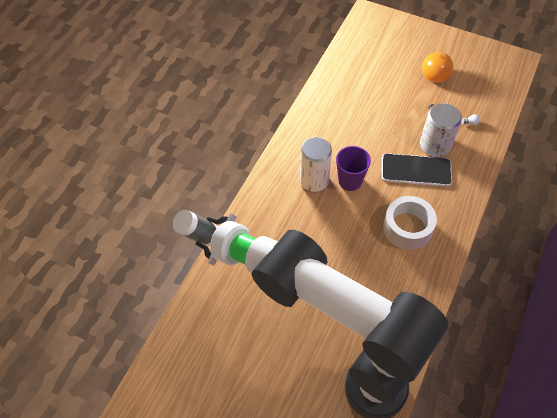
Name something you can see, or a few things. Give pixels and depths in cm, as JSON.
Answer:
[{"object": "can", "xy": [440, 129], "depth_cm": 136.1}, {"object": "cup", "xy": [352, 164], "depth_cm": 140.3}, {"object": "bulb", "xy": [471, 120], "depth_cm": 147.6}]

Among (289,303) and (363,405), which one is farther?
(363,405)

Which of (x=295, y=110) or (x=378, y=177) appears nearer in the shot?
(x=378, y=177)

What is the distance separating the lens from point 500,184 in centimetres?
230.7

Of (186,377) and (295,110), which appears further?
(295,110)

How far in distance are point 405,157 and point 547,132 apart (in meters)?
1.269

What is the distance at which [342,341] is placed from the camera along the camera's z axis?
1215 millimetres

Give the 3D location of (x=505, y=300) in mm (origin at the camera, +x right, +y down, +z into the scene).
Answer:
(755, 304, 2065)

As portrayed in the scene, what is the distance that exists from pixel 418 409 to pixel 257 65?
1.522 m

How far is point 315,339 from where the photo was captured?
1217 mm

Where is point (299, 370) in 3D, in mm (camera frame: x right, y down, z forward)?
(39, 307, 1186)

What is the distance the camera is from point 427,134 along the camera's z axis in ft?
4.603

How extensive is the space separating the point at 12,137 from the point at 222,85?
2.819ft

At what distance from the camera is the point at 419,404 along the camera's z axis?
1890 mm

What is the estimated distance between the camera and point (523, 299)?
206.5 centimetres

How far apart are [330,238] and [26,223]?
136.3cm

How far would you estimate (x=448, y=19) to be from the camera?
277.4 centimetres

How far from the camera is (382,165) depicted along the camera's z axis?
142.6 centimetres
